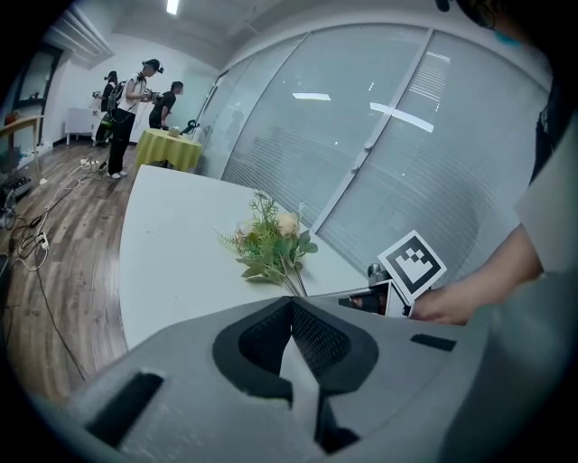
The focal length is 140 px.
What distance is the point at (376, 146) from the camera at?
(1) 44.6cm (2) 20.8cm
1
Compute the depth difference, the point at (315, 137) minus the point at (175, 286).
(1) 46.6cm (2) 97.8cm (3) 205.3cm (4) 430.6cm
1
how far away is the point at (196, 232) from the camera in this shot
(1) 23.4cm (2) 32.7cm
1
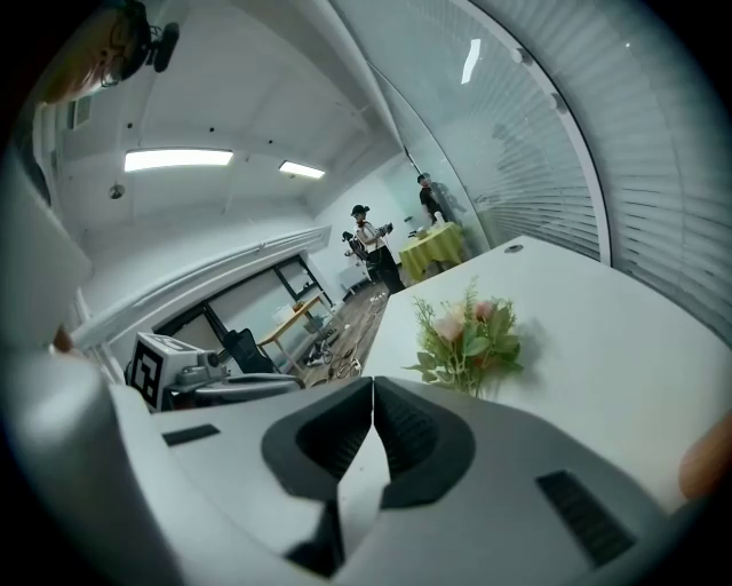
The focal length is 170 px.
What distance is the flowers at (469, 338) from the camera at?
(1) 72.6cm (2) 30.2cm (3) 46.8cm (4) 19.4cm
4
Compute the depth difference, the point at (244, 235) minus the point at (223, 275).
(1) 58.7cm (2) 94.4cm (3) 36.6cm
3
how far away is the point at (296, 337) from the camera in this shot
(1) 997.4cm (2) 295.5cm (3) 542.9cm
2
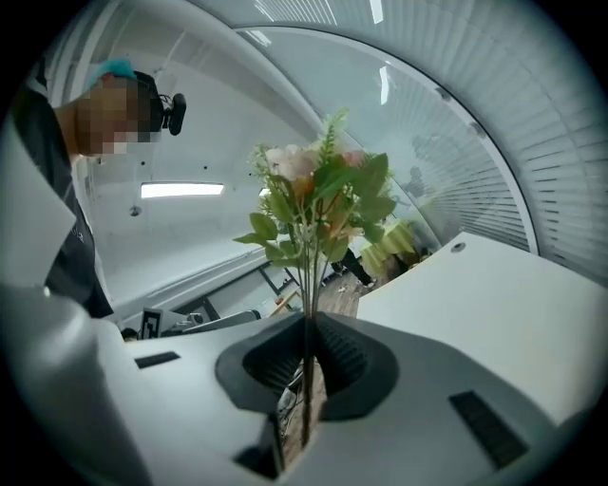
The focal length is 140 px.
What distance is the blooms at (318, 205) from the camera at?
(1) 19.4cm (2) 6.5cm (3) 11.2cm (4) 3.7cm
3
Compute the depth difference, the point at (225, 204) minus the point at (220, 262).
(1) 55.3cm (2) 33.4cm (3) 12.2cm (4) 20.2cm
1
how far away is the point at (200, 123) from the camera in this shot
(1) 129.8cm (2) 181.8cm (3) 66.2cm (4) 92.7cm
1
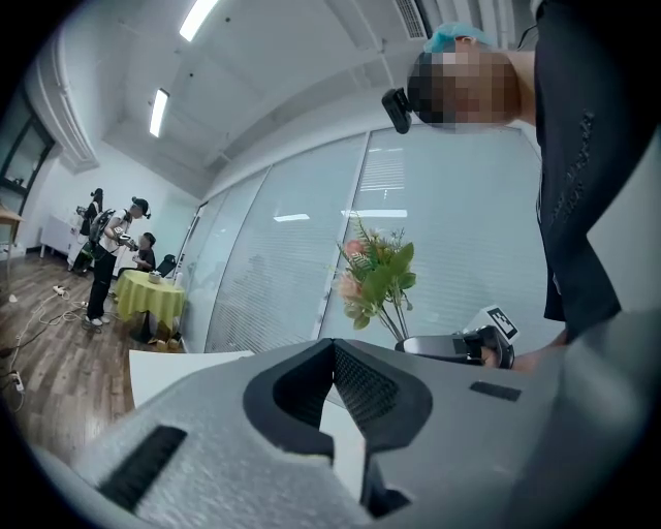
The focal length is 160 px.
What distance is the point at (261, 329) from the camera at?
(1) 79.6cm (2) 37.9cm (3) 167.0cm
1
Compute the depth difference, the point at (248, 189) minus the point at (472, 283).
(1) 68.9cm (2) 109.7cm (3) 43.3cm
2
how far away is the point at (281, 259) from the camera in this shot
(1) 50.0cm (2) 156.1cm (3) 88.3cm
3
